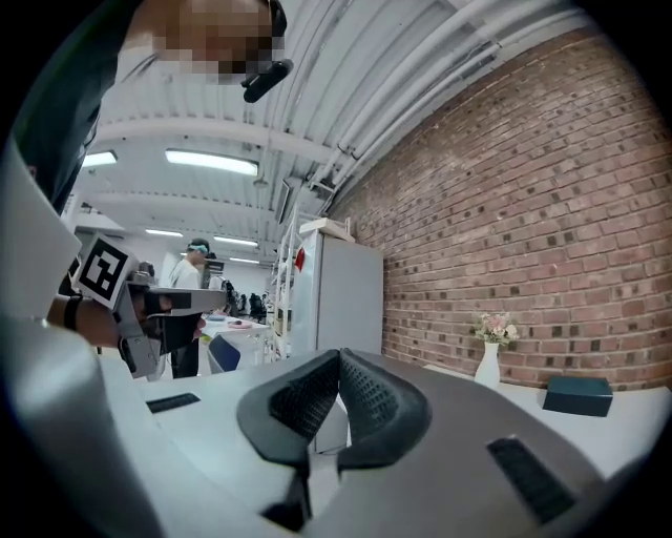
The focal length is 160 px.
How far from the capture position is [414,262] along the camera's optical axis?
1030 mm

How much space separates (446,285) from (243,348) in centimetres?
186.8

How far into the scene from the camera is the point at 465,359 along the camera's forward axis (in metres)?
0.62

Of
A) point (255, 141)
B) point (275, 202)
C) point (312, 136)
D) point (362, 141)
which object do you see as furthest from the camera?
point (275, 202)

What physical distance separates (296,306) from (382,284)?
0.67m

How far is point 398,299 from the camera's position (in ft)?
3.64

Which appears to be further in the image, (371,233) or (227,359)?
(371,233)

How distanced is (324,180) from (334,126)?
68.1cm

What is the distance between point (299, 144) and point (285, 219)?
5.475ft

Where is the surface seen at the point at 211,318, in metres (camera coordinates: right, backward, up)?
(-1.480, -1.509, -0.575)

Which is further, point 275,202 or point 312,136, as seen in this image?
point 275,202

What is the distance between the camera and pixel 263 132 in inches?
54.25

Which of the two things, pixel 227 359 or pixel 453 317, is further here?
pixel 227 359

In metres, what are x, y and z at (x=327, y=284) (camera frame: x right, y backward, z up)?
(-0.074, -0.956, -0.090)

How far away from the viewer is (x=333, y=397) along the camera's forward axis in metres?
0.10

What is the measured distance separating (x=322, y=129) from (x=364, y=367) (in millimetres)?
2235

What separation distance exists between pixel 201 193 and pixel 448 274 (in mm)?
4102

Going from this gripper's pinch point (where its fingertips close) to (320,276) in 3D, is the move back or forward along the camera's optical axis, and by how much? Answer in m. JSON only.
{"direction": "forward", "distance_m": 0.838}

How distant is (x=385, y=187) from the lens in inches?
54.38

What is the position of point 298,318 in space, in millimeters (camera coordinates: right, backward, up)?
(-286, -1074, -350)

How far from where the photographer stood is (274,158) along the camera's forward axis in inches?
75.10

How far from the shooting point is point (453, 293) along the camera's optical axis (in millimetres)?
762

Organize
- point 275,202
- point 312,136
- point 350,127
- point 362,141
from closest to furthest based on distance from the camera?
point 350,127 → point 362,141 → point 312,136 → point 275,202

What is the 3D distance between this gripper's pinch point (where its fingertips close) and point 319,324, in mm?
845

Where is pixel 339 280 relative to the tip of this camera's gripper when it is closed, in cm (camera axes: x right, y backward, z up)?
(1.0, -89.6, -1.5)

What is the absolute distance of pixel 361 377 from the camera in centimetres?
8.3

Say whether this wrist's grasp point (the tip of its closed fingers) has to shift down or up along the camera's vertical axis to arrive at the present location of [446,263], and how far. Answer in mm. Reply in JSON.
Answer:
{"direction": "up", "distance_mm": 89}
